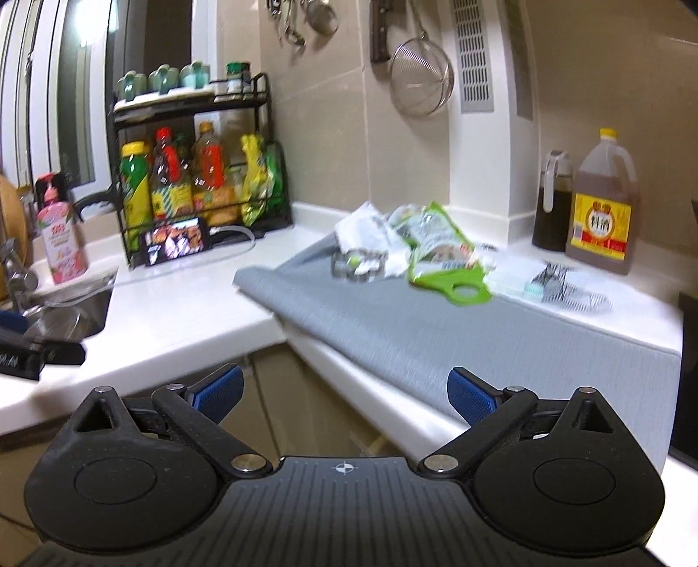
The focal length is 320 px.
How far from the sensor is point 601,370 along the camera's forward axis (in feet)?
0.700

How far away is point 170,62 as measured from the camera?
674 millimetres

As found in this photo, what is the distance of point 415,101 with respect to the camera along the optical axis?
50.2 centimetres

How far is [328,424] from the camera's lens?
0.425 metres

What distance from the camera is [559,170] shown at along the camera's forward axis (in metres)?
0.489

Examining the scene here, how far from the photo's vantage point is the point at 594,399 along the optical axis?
7.3 cm

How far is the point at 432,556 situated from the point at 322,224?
2.273ft

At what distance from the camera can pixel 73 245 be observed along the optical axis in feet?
1.892

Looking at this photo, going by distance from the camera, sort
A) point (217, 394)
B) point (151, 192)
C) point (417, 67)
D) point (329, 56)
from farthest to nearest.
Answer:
point (151, 192), point (329, 56), point (417, 67), point (217, 394)

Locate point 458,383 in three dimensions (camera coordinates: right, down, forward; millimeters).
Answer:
(43, 36, 118)

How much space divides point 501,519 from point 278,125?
87.2 centimetres

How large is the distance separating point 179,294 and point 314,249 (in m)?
0.224

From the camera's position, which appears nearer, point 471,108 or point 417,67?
point 417,67

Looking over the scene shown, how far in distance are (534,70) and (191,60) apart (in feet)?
3.010

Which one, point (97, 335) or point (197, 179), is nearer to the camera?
point (97, 335)

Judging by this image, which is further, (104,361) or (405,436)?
(104,361)

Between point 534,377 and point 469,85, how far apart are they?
0.580 m

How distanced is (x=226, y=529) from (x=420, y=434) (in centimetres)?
19.4

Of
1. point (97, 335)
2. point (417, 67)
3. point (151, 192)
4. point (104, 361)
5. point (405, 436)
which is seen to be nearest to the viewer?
point (405, 436)

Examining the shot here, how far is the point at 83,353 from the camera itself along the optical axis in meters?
0.297

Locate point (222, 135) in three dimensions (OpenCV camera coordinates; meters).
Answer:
(-0.359, -0.447, 0.812)

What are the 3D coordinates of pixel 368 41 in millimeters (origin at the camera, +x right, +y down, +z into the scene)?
(37, -431, 441)

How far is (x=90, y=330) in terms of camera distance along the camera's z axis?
1.237ft
